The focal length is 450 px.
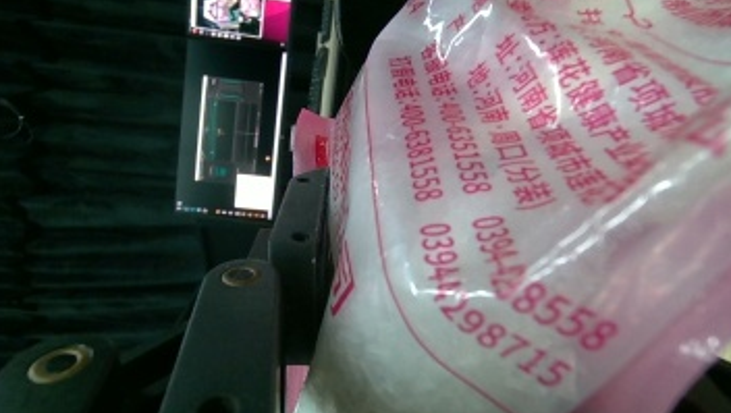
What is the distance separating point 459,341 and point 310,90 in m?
2.103

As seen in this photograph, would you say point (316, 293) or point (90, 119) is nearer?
point (316, 293)

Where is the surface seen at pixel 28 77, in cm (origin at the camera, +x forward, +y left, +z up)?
(218.7, 166.3, 63.5)

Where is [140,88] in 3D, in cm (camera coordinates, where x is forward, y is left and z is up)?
(222.4, 112.1, 59.0)

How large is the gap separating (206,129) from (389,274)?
211.7 centimetres

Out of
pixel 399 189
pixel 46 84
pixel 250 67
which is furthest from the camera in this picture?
pixel 46 84

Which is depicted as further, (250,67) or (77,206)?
(77,206)

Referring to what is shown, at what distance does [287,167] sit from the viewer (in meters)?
2.065

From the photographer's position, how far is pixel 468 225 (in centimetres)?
7.5

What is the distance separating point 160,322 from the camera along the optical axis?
2.354 m

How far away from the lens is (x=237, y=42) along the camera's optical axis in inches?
79.04

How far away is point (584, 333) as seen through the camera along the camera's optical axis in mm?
62

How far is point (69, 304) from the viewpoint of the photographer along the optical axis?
232.7 cm

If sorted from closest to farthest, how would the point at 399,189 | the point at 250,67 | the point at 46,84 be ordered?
the point at 399,189 < the point at 250,67 < the point at 46,84

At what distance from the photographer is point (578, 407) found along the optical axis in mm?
62

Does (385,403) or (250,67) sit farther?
(250,67)

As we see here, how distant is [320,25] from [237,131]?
24.07 inches

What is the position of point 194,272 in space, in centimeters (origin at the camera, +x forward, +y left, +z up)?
(233.2, 89.2, -34.6)

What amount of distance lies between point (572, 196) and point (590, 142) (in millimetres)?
12

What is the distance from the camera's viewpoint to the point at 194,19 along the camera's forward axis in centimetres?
199.2

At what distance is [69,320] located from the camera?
2335 millimetres

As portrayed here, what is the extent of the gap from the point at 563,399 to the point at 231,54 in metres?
2.166

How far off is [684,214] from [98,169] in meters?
2.615
